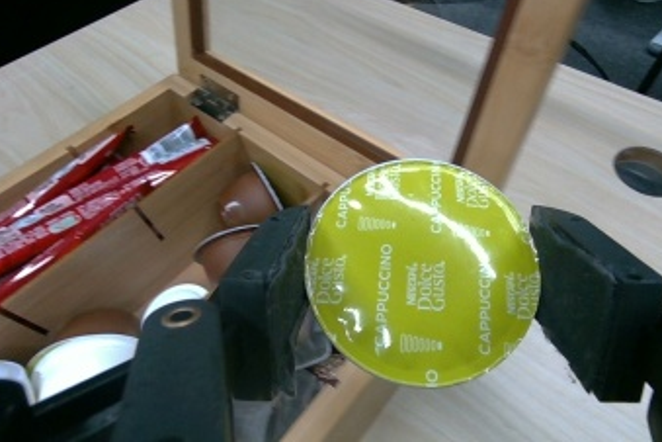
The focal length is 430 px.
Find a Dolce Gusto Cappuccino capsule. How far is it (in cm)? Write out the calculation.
Position in the image: (424, 278)
Endpoints: (307, 273), (537, 273)
Span in the image = 537 - 307 = 230 px
Physical span: about 4.6 cm
Depth = focal length * physical span / span in the image = 430 * 4.6 / 230 = 8.6 cm
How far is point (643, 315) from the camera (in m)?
0.066
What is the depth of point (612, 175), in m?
0.315
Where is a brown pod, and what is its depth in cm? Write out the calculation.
Position in the image: (248, 202)
Endpoints: (223, 219), (269, 185)
Span in the image = sqrt((269 - 223)^2 + (219 - 185)^2) = 57 px
Physical span: about 3.2 cm
Depth = focal length * physical span / span in the image = 430 * 3.2 / 57 = 24.1 cm
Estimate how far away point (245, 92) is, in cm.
25.0
